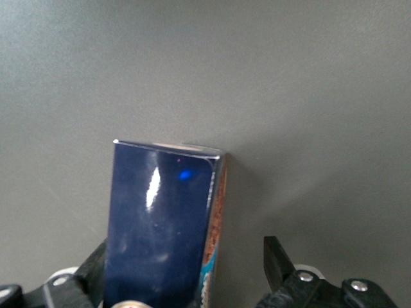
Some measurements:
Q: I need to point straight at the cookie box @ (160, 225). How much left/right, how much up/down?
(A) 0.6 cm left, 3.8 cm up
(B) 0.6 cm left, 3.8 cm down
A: A
